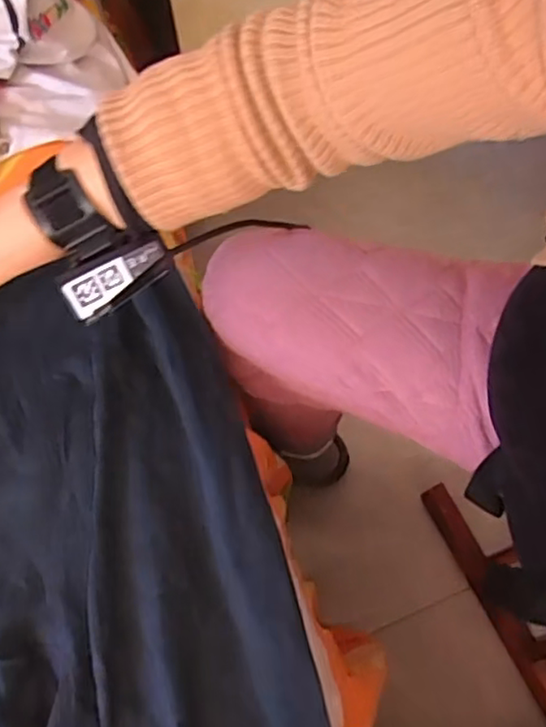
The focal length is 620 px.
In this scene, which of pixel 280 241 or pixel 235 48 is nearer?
pixel 235 48

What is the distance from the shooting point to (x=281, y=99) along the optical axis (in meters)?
0.307

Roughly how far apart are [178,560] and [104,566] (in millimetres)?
46

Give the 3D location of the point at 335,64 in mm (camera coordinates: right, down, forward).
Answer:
(30, -142, 279)

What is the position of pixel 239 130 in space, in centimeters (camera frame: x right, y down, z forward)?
(-1.8, -12.6, 32.1)

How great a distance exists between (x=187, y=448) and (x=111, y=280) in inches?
5.36

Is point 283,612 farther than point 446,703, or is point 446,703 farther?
point 446,703

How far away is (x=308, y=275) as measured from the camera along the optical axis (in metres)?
0.464

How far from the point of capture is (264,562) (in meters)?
0.427

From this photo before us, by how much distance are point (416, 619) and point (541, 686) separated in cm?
15.5

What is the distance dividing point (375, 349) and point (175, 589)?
210mm

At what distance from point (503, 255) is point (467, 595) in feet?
1.737

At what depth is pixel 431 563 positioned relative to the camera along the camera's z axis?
86.3 cm

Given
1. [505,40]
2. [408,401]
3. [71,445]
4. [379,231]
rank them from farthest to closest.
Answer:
[379,231] > [408,401] > [71,445] > [505,40]

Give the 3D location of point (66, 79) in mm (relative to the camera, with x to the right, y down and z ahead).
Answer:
(-212, -292, 604)

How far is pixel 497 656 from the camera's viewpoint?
2.698 ft

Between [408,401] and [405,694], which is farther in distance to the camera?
[405,694]

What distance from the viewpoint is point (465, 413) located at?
484 millimetres

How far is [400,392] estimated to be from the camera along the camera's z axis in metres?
0.479

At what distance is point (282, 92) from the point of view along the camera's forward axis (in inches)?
11.99

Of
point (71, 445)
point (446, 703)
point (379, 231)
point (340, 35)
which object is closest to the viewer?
point (340, 35)

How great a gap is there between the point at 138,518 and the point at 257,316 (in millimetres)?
162

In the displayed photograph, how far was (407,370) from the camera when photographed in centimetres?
46.8
